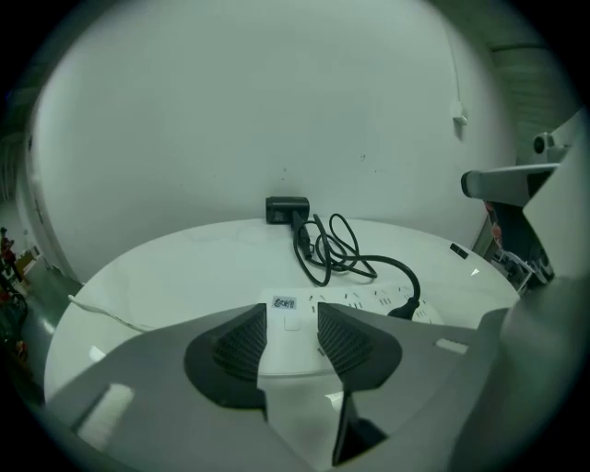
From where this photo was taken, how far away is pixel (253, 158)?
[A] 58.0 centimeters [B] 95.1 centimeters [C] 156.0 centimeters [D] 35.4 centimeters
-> [D]
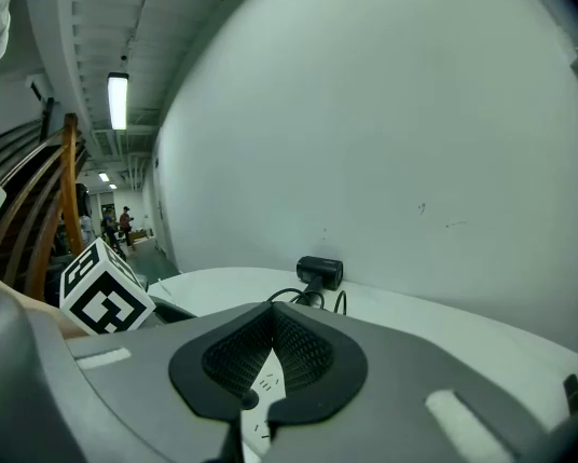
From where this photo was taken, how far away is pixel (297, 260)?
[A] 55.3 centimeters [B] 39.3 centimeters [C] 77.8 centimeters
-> [A]
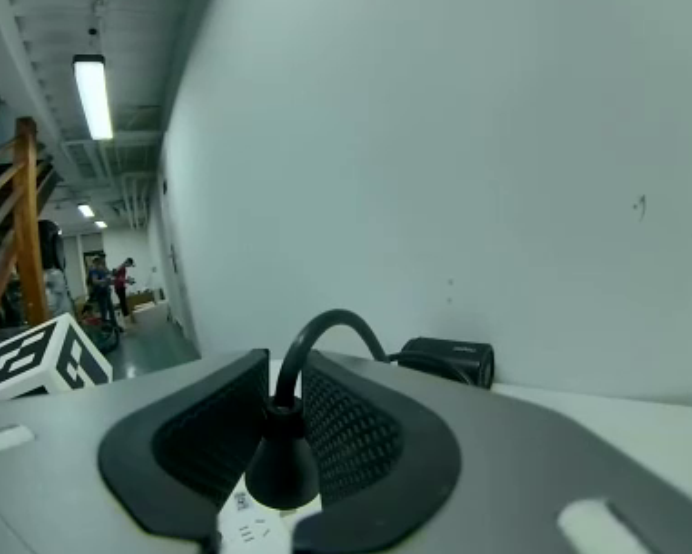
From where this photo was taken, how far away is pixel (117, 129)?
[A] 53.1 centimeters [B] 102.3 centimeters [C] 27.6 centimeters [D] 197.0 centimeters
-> [D]
